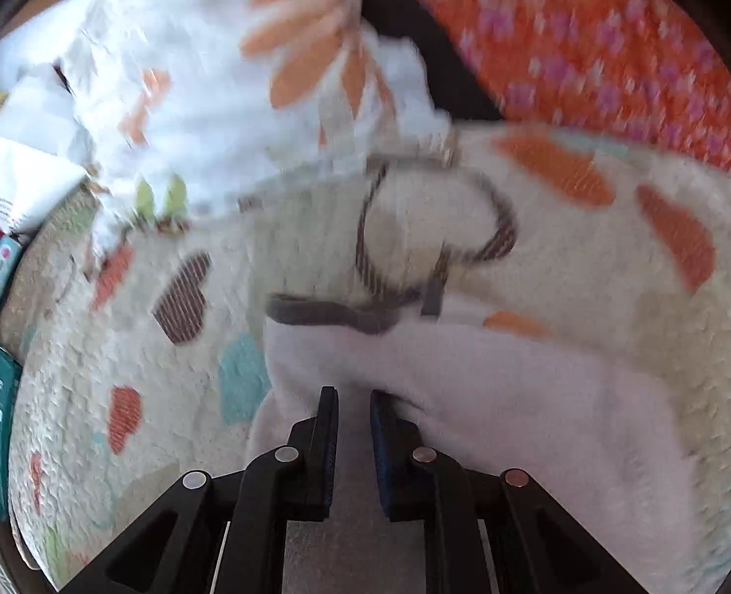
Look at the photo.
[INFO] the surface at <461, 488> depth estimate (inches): 2.4
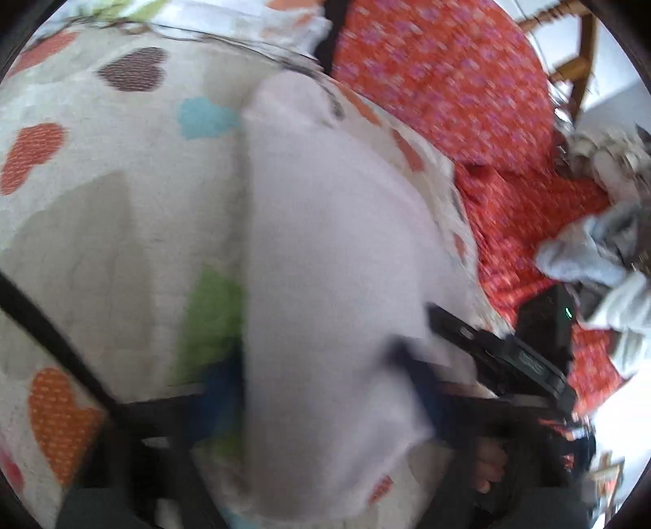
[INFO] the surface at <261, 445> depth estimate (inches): 3.8
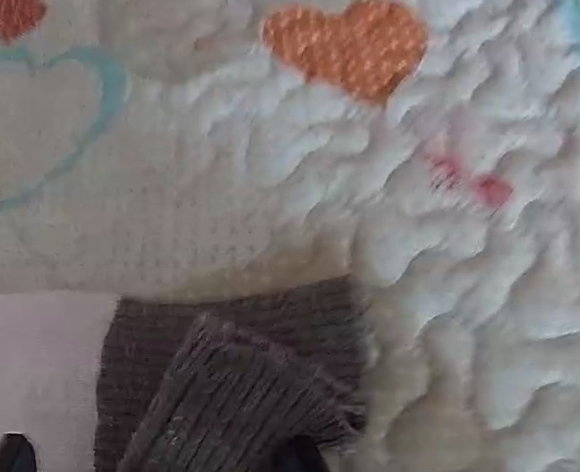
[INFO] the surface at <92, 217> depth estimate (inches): 6.7
